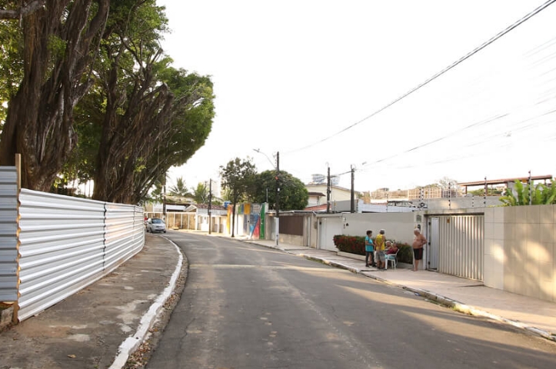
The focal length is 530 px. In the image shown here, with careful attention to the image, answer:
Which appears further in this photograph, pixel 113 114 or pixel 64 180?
pixel 64 180

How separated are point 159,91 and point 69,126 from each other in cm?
1178

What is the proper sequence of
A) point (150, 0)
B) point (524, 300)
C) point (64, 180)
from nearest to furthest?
1. point (524, 300)
2. point (150, 0)
3. point (64, 180)

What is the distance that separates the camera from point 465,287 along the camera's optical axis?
14802 mm

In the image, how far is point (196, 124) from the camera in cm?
3204

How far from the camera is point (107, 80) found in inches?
769

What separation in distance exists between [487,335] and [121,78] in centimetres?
1966

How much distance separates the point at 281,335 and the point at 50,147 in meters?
7.12

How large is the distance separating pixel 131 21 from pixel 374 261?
12.6 metres

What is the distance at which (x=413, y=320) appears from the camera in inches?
384

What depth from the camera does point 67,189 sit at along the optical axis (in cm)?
3041

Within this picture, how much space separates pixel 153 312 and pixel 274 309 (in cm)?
229

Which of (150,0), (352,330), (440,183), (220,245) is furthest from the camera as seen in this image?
(440,183)

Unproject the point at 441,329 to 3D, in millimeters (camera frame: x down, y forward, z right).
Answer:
(2335, 9047, 2635)

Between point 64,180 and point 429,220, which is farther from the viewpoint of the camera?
point 64,180

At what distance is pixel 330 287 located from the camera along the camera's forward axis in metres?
13.8

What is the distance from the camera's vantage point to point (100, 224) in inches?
500

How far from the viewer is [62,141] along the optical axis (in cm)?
1186

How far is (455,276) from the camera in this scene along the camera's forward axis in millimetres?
17423

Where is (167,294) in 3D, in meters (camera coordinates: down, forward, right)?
(2.33, 11.40, -2.39)

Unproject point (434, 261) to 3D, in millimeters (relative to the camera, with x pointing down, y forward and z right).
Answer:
(2678, 19398, 5438)

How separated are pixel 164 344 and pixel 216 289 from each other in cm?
552
